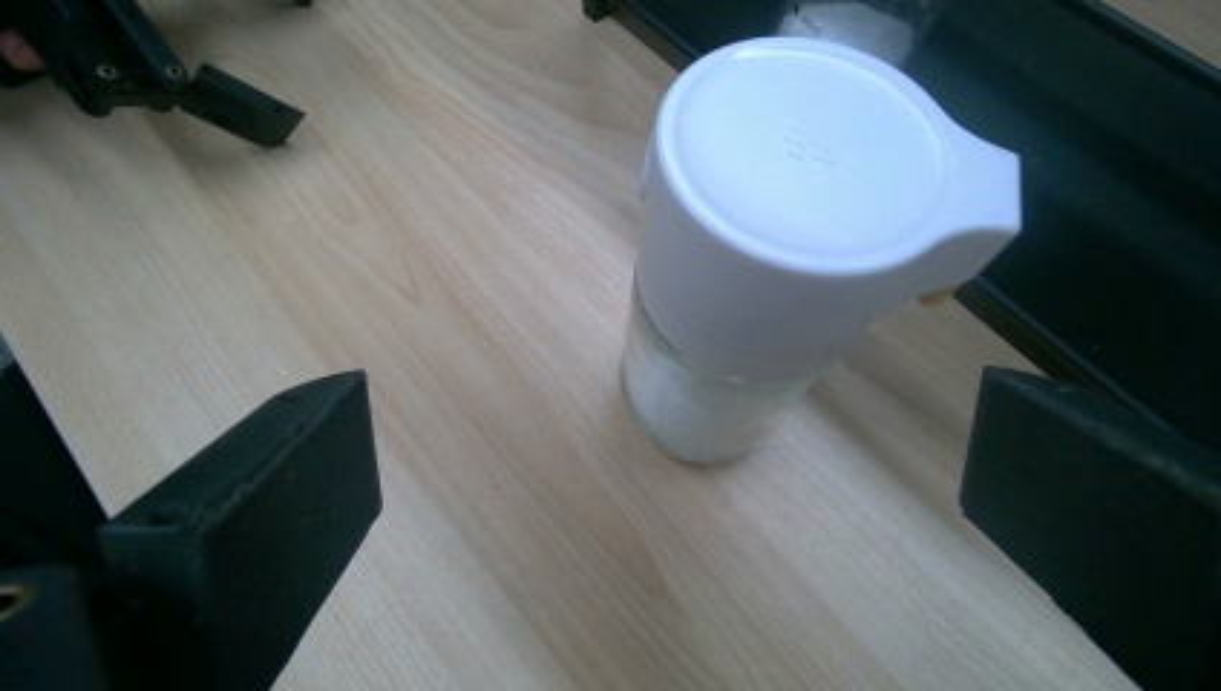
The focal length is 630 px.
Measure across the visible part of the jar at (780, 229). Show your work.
Physical size ≈ 6.6 cm
Endpoints: (671, 91), (860, 330)
Apparent size = sqrt((860 - 671)^2 + (330 - 91)^2) = 305 px
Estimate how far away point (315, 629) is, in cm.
20.5
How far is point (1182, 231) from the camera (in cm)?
27.8
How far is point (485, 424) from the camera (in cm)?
23.8
